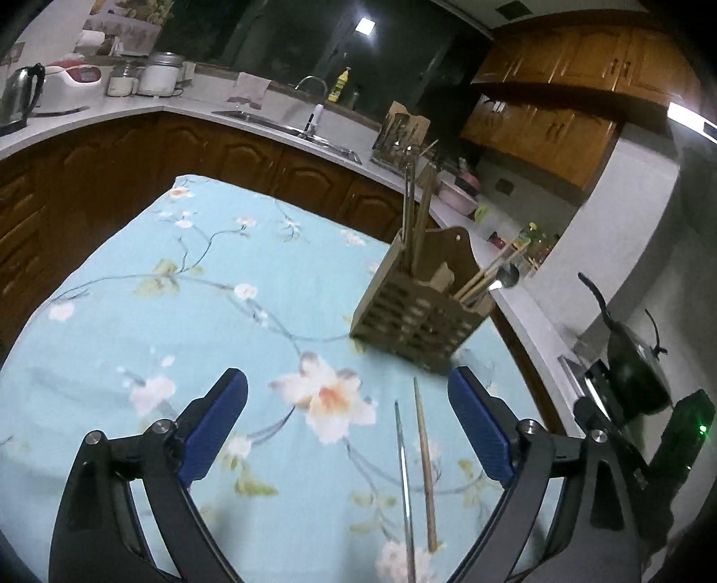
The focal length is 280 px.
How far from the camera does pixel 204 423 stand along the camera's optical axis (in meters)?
0.072

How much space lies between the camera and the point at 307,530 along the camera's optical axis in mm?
159

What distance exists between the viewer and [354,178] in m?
1.242

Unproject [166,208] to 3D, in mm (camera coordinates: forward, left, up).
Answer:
(391, 309, 150)

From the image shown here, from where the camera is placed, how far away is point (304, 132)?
1445 millimetres

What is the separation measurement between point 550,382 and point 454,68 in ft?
6.865

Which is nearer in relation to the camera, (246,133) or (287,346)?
(287,346)

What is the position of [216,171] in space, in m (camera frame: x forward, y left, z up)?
(1.162, 0.632, 0.606)

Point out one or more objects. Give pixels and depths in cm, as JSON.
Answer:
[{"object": "table", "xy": [148, 287], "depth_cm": 26.4}, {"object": "metal spoon", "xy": [507, 276], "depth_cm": 32.6}, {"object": "wooden utensil holder", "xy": [419, 298], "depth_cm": 32.3}, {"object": "wooden chopstick", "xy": [426, 467], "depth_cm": 25.0}, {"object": "thin metal stick", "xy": [403, 485], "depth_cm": 22.4}]

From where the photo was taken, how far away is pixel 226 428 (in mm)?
86

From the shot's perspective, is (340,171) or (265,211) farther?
(340,171)

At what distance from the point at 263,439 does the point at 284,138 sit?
1.237 meters

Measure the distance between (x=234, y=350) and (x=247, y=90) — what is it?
5.858 feet

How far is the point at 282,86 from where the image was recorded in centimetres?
134.9

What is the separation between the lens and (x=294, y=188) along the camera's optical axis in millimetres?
1259

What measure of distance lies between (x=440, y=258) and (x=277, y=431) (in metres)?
0.289

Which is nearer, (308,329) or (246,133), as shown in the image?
(308,329)

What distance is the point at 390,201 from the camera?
1322 millimetres
